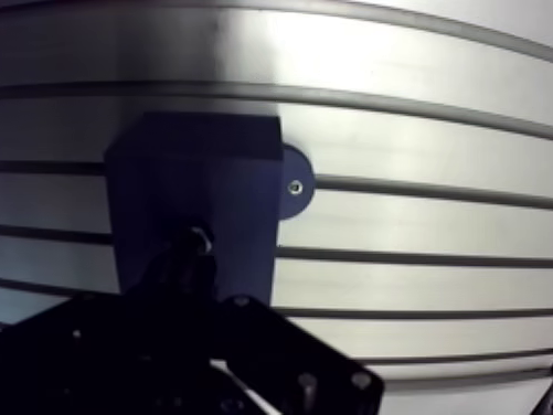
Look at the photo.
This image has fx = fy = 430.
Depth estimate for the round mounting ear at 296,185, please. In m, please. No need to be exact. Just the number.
0.24
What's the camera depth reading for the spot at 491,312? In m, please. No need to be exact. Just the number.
0.30
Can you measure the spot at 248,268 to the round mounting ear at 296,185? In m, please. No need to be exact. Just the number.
0.07
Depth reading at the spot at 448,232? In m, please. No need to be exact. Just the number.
0.26
